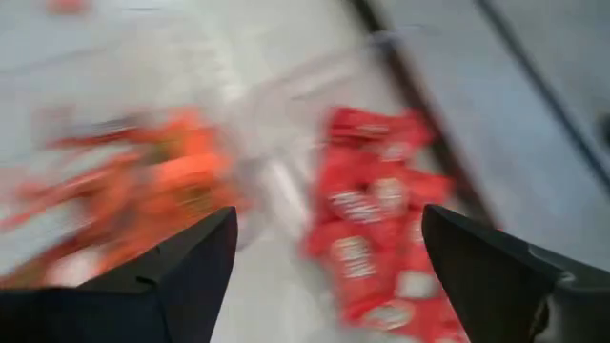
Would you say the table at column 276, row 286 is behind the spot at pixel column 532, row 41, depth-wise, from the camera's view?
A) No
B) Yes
A
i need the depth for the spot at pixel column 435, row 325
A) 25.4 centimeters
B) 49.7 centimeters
A
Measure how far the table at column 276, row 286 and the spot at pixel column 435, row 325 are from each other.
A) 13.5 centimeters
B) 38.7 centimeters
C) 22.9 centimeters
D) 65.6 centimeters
A
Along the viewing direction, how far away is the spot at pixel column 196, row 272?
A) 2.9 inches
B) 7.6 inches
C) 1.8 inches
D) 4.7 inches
A
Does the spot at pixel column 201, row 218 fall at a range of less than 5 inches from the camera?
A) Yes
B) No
B
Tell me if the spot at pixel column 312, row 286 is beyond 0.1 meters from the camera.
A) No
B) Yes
B
